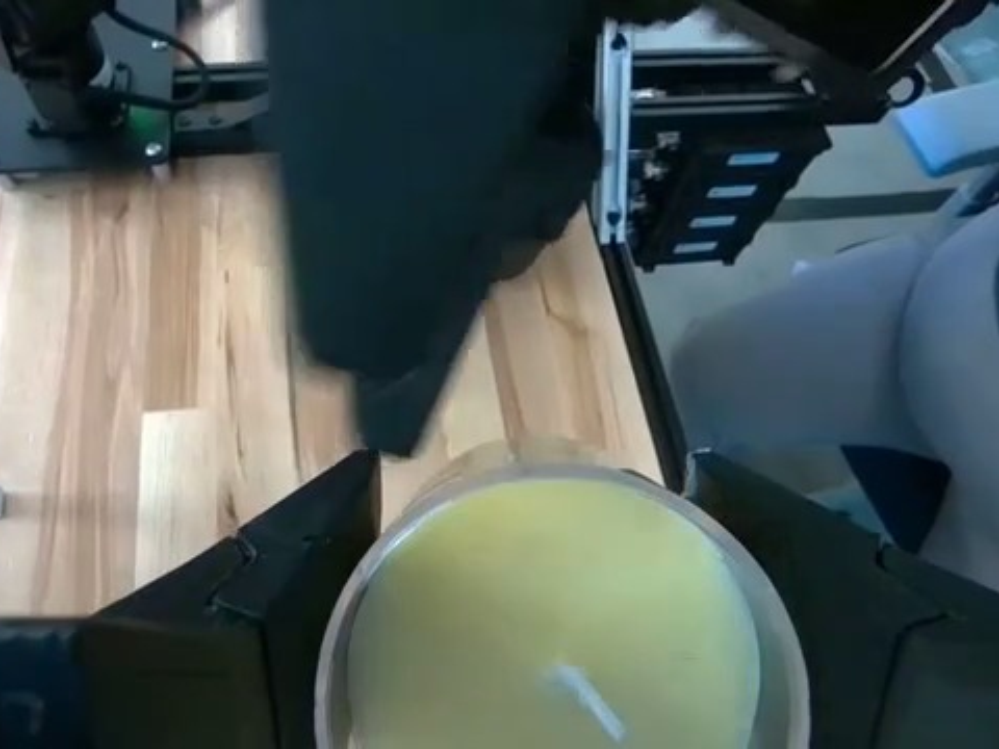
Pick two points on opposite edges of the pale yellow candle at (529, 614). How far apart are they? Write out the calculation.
Actual size ~ 4.1 cm
Edges: (356, 614), (750, 614)
Apparent size = 750 - 356 = 394 px
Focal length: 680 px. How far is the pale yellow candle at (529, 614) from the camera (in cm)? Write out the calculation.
Distance from the camera = focal length * actual size / apparent size = 680 * 4.1 / 394 = 7.1 cm
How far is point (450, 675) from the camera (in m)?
0.070
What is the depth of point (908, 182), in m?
1.941
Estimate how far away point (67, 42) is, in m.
0.423
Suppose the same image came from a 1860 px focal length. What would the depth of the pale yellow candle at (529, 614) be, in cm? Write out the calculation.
Distance from the camera = focal length * actual size / apparent size = 1860 * 4.1 / 394 = 19.4 cm
